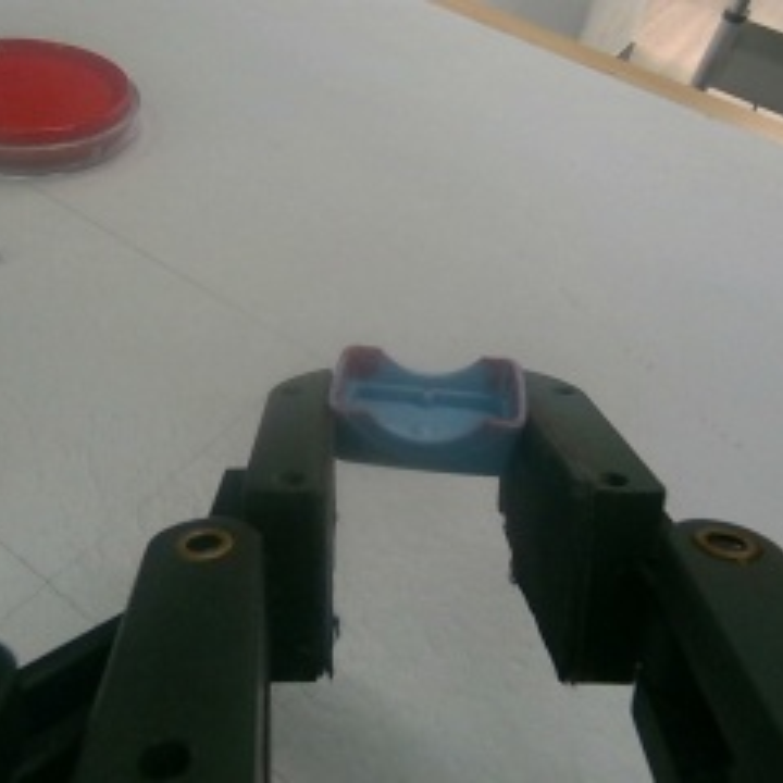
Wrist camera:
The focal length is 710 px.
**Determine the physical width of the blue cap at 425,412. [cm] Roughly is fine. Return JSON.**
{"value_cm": 1}

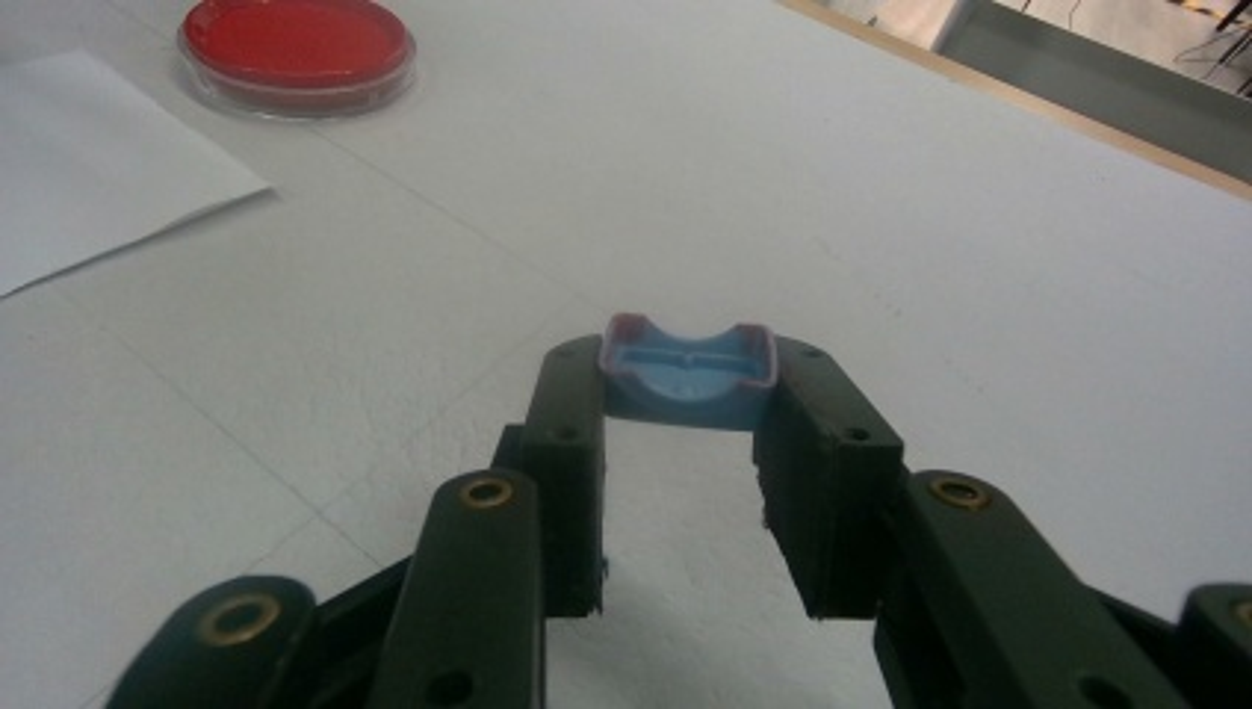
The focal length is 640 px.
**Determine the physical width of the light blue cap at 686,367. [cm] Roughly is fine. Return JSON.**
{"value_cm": 1}

